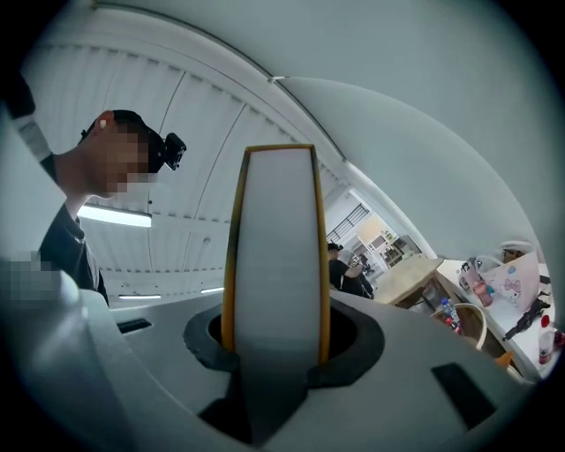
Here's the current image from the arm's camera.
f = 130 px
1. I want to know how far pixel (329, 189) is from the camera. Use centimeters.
313.8 cm
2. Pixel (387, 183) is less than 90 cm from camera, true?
no
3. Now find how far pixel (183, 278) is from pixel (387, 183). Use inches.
183.9 in
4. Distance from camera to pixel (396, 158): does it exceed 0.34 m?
yes
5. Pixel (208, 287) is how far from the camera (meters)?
4.128 m
